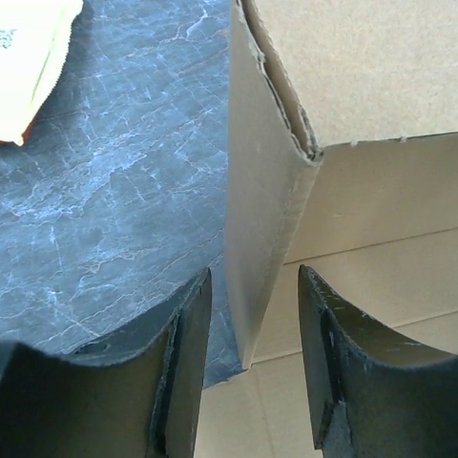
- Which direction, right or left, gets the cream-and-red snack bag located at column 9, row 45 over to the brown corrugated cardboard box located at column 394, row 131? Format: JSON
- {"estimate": "right"}
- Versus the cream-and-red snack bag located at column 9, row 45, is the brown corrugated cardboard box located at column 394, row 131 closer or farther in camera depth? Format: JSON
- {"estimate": "closer"}
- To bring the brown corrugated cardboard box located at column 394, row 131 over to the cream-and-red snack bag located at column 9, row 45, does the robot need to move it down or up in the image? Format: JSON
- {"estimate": "up"}
